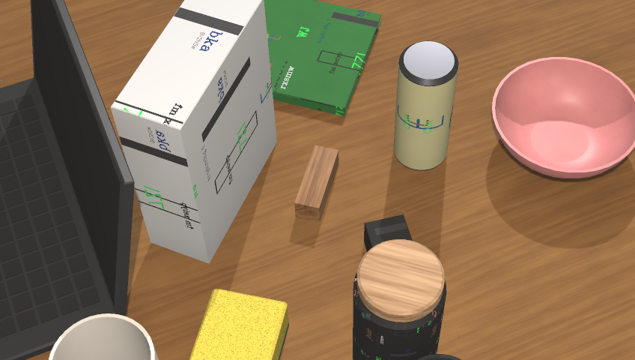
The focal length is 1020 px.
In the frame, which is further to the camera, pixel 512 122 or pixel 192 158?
pixel 512 122

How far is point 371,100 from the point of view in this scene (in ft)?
3.446

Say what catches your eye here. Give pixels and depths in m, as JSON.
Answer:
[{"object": "bowl", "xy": [564, 117], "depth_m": 1.026}, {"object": "box", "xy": [199, 122], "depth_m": 0.810}]

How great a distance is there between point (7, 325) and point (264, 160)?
0.285 meters

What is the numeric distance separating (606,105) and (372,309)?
39.3cm

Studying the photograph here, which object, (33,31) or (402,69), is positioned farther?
(33,31)

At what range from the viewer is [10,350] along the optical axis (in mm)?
882

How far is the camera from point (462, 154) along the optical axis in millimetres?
1007

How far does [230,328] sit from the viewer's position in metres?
0.859

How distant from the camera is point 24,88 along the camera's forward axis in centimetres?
105.5

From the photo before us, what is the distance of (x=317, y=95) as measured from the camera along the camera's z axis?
1.039 metres

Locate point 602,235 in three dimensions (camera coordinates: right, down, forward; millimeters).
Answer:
(265, 52, 949)

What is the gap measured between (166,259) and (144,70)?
0.684ft

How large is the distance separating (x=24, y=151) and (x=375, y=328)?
1.414 feet

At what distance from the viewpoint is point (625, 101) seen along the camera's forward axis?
0.996 metres

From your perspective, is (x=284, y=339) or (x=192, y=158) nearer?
(x=192, y=158)

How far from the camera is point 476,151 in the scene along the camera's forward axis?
100.9 cm

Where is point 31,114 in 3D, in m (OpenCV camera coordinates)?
(-0.290, -0.066, 1.034)
